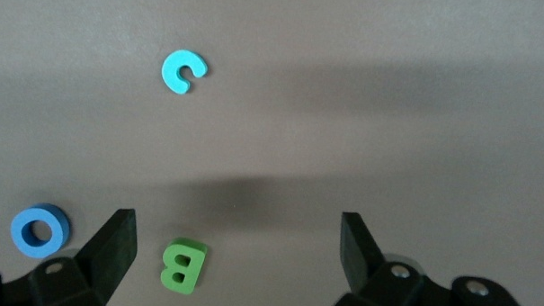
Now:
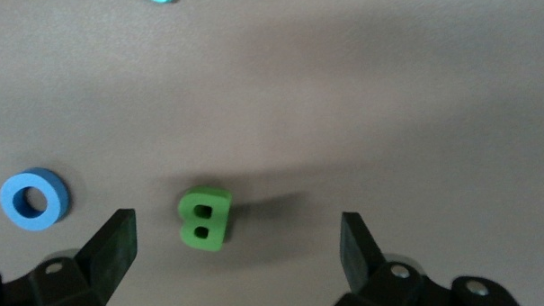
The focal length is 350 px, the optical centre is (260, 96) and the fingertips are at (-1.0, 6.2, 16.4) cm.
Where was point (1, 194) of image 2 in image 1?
[12, 226]
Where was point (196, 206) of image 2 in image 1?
[177, 255]
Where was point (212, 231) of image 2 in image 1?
[187, 277]
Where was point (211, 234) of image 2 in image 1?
[186, 279]
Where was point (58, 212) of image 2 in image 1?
[60, 243]
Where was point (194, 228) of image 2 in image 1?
[173, 273]
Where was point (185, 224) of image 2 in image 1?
[166, 269]
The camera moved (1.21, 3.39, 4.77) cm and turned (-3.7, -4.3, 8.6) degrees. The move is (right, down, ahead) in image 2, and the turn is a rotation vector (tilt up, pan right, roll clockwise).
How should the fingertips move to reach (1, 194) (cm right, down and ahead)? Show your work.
Match in image 1: (12, 226)
Lens distortion: small
Corrected for the turn = (12, 226) rotated by (3.7, 4.3, -8.6) degrees = (73, 227)
Parallax in x = 73 - 1 = 72 px
Pixels from centre = 73 - 260 = -187 px
Depth = (focal length · move right - pixels from centre · move ahead) / parallax = (350 · 1.21 - (-187) · 4.77) / 72 = (423.5 - (-891.99)) / 72 = 1315.49 / 72 = 18.3 cm
Right of the camera ≈ -13.8 cm
Down from the camera ≈ 5.2 cm
Offset = (right, down, depth) - fingertips = (-13.8, 5.2, 18.3) - (-1.0, 6.2, 16.4) = (-12.8, -1.0, 1.9) cm
Between the fingers? no
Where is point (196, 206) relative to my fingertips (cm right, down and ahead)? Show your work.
Match in image 1: (177, 255)
Lens distortion: small
Corrected for the turn = (177, 255) rotated by (3.7, 4.3, -8.6) degrees = (228, 235)
Parallax in x = 228 - 196 = 32 px
Pixels from centre = 228 - 260 = -32 px
Depth = (focal length · move right - pixels from centre · move ahead) / parallax = (350 · 1.21 - (-32) · 4.77) / 32 = (423.5 - (-152.64)) / 32 = 576.14 / 32 = 18.0 cm
Right of the camera = (x - centre x) · depth / focal length = (196 - 260) · 18.0 / 350 = -3.3 cm
Down from the camera = (y - centre y) · depth / focal length = (206 - 96) · 18.0 / 350 = 5.7 cm
Offset = (right, down, depth) - fingertips = (-3.3, 5.7, 18.0) - (-1.0, 6.2, 16.4) = (-2.3, -0.5, 1.6) cm
Between the fingers? no
